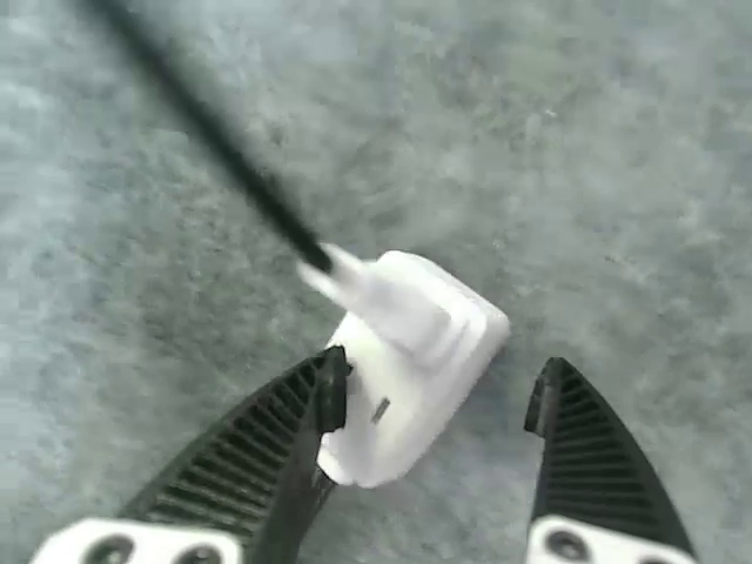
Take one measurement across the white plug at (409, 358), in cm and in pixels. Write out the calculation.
Actual size ~ 4.8 cm
Edge pixels: (400, 252), (419, 456)
Size in pixels = sqrt((419 - 400)**2 + (456 - 252)**2) = 205 px
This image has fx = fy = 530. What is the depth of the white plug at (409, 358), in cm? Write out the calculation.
Depth = focal length * actual size / size in pixels = 530 * 4.8 / 205 = 12.4 cm
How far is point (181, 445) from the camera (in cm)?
14.8
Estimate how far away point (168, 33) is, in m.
0.134
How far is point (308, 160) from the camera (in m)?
0.134
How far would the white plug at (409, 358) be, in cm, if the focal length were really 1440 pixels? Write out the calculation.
Depth = focal length * actual size / size in pixels = 1440 * 4.8 / 205 = 33.7 cm
